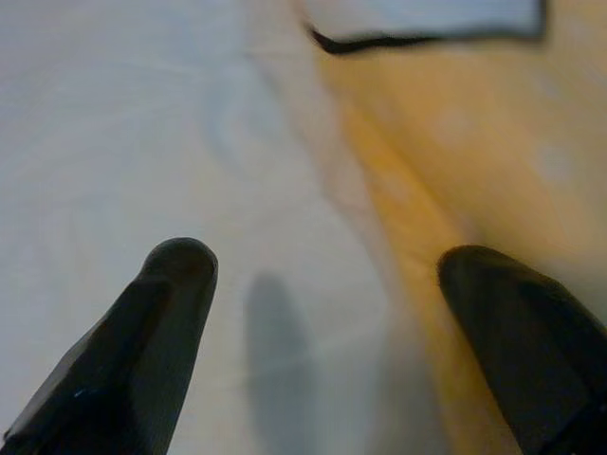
direct distance pixel x=103, y=190–pixel x=481, y=224 (centimetres): 18.0
direct distance pixel x=291, y=161–pixel x=475, y=362 (centimetres): 11.0
direct distance pixel x=333, y=132–pixel x=82, y=256 (centimetres): 13.0
distance from camera to pixel x=333, y=132 (centimetres): 17.3
pixel x=475, y=362 depth estimate (centimetres): 10.6
farther from viewpoint pixel x=481, y=224 vs pixel x=323, y=264: pixel x=323, y=264
sensor-to-pixel x=82, y=256 distance (centimetres): 18.2
range to pixel x=103, y=190 (centimetres): 20.0
